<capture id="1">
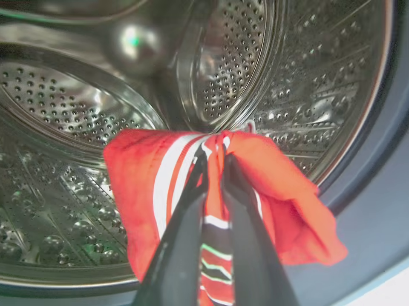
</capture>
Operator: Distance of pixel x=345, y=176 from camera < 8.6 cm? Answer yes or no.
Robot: no
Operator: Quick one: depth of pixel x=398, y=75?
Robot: 13.3 cm
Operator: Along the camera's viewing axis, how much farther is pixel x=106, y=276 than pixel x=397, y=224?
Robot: 6.7 cm
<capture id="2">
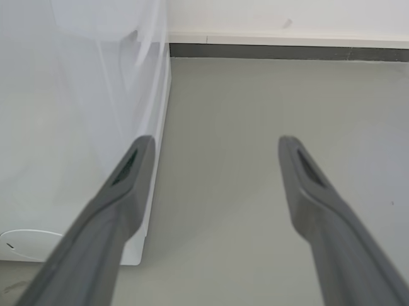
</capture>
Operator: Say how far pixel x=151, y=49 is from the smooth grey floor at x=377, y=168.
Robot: 49.6 cm
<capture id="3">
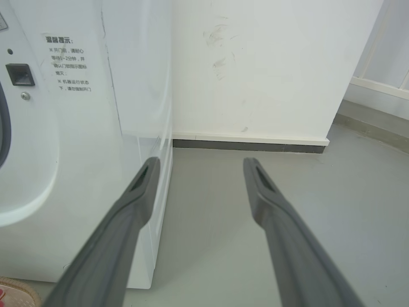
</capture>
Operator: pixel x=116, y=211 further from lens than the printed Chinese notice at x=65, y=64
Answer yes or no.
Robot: no
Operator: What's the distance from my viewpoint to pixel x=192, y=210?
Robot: 68.9 cm
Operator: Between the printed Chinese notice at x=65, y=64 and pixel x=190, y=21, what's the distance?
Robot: 64.3 cm
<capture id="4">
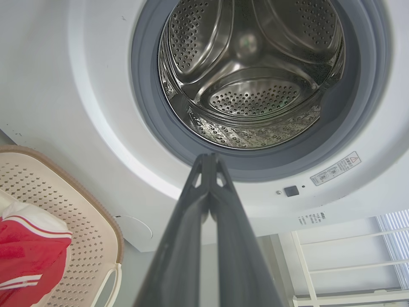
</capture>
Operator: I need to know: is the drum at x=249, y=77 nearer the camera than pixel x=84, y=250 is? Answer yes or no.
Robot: no
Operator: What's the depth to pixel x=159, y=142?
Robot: 38.6 cm
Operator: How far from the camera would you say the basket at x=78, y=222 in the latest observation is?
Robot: 44.3 cm
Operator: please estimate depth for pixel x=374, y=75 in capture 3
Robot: 124.2 cm
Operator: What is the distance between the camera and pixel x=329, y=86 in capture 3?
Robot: 81.9 cm
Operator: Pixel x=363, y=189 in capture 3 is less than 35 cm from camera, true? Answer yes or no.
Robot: no
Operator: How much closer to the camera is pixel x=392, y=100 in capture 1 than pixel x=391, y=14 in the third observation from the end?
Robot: 61.8 cm
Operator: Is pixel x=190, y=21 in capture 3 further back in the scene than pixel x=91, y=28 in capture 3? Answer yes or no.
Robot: yes
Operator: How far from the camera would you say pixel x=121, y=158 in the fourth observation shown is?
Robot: 40.0 cm
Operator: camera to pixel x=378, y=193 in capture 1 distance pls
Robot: 16.0 cm
